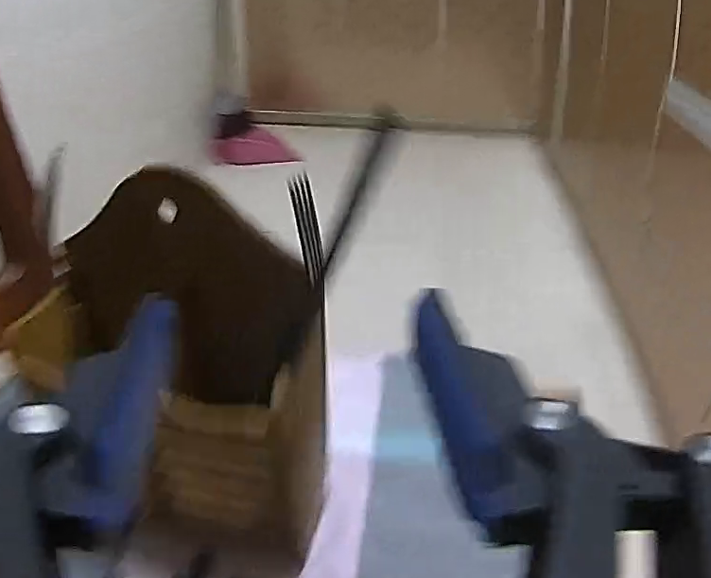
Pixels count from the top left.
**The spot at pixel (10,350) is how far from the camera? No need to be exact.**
It's about 24 cm away.

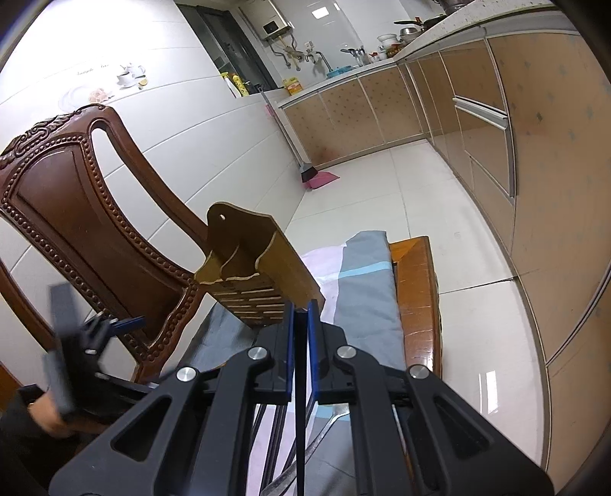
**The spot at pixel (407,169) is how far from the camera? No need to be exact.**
It's about 149 cm away.

